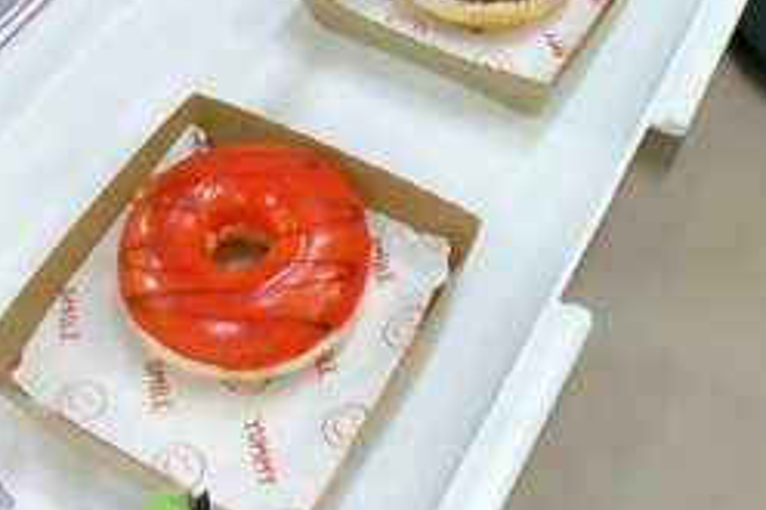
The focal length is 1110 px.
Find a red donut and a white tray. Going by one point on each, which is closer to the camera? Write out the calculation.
Red donut: at (248, 248), depth ≈ 40.0 cm
White tray: at (186, 7), depth ≈ 50.5 cm
Depths: 40.0 < 50.5
Answer: red donut
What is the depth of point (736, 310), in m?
0.441
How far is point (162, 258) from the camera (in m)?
0.384
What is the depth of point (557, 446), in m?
0.401
